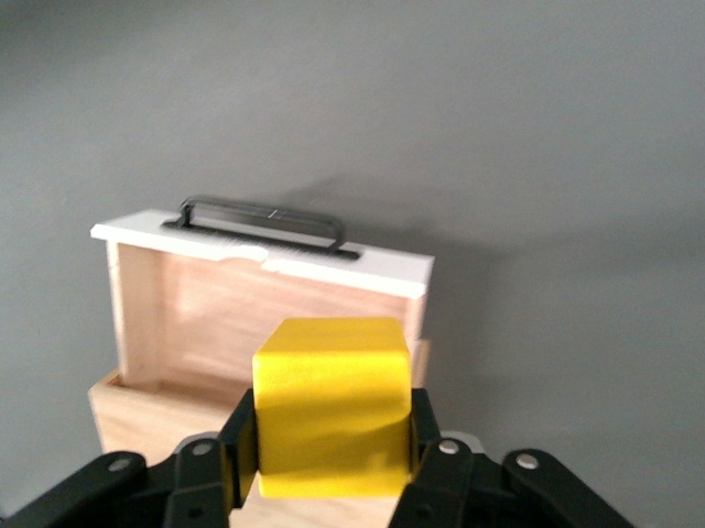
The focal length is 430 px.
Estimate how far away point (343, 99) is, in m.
0.47
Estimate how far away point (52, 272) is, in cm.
67.1
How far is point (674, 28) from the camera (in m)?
0.39
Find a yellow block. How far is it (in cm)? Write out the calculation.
Location: (332, 376)
Opposite edges: (256, 407), (410, 407)
Apparent size = 410 - 256 = 154 px
True size ≈ 5.0 cm
Depth = focal length · true size / apparent size = 430 · 5.0 / 154 = 14.0 cm
